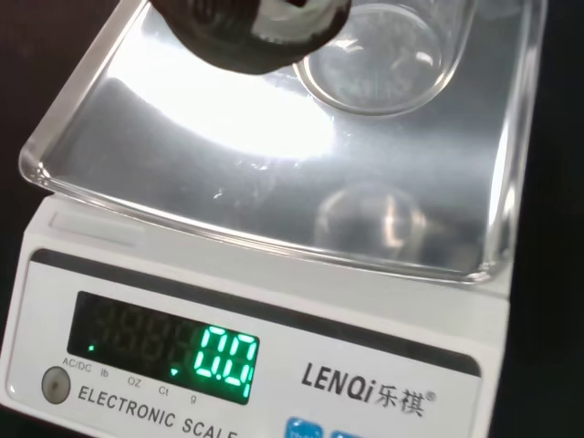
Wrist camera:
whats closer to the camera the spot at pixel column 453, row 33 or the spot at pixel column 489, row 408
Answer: the spot at pixel column 489, row 408
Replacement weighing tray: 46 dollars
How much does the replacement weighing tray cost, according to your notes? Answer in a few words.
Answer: 46 dollars
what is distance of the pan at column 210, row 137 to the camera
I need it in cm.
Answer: 23.6 cm
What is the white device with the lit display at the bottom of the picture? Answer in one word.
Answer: Scale
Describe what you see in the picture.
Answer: A white electronic scale with a shiny metal pan shows 0.0 in green digits, with a clear round container near the top and a dark, shiny object beside it.
